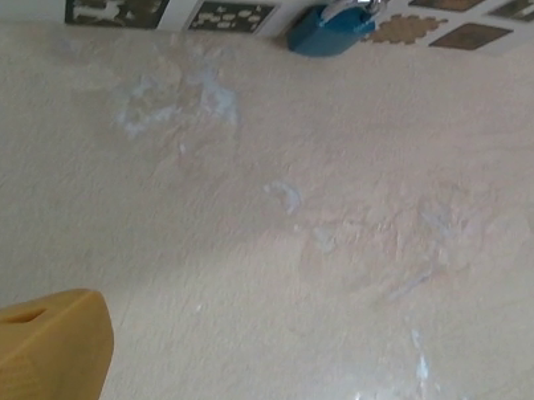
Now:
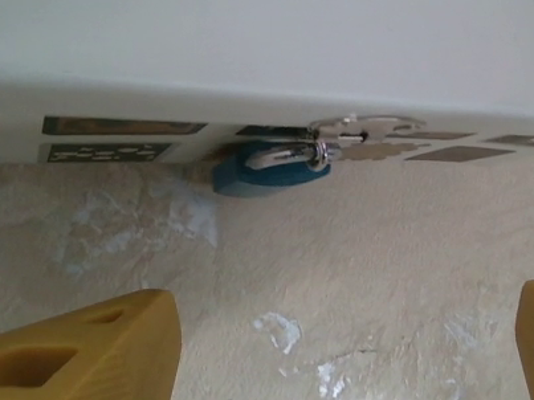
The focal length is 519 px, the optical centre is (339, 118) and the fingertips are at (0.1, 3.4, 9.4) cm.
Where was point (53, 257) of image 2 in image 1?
[117, 118]
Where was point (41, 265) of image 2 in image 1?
[109, 122]
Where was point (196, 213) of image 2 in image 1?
[222, 101]
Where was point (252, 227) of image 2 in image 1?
[264, 116]
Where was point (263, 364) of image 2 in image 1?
[270, 218]
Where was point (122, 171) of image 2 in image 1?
[167, 63]
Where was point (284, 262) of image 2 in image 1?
[288, 146]
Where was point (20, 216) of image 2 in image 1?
[95, 86]
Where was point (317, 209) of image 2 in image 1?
[316, 110]
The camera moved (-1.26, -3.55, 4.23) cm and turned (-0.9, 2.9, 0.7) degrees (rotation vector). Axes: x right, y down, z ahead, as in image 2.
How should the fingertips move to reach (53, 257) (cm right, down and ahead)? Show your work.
Same point in image 1: (117, 118)
Lens distortion: small
Without the rotation = (117, 118) rotated by (0.9, -2.9, -0.7) degrees = (85, 113)
Shift in y = 113 - 257 = -144 px
Pixels from centre = 113 - 118 = -5 px
Depth = (focal length * move down - pixels from centre * move ahead) / shift = (519 * (-3.55) - (-5) * 4.23) / (-144) = (-1842.45 - (-21.15)) / (-144) = -1821.3 / (-144) = 12.6 cm
Right of the camera = (x - centre x) * depth / focal length = (53 - 339) * 12.6 / 519 = -6.9 cm
Down from the camera = (y - centre y) * depth / focal length = (257 - 118) * 12.6 / 519 = 3.4 cm
Offset = (right, down, depth) - fingertips = (-6.9, 3.4, 12.6) - (0.1, 3.4, 9.4) = (-7.0, 0.0, 3.2) cm
Is that point where the fingertips would close? no
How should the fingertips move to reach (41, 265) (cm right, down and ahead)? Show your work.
Same point in image 1: (109, 122)
Lens distortion: small
Without the rotation = (109, 122) rotated by (0.9, -2.9, -0.7) degrees = (77, 117)
Shift in y = 117 - 265 = -148 px
Pixels from centre = 117 - 118 = -1 px
Depth = (focal length * move down - pixels from centre * move ahead) / shift = (519 * (-3.55) - (-1) * 4.23) / (-148) = (-1842.45 - (-4.23)) / (-148) = -1838.22 / (-148) = 12.4 cm
Right of the camera = (x - centre x) * depth / focal length = (41 - 339) * 12.4 / 519 = -7.1 cm
Down from the camera = (y - centre y) * depth / focal length = (265 - 118) * 12.4 / 519 = 3.5 cm
Offset = (right, down, depth) - fingertips = (-7.1, 3.5, 12.4) - (0.1, 3.4, 9.4) = (-7.2, 0.1, 3.0) cm
Is that point where the fingertips would close? no
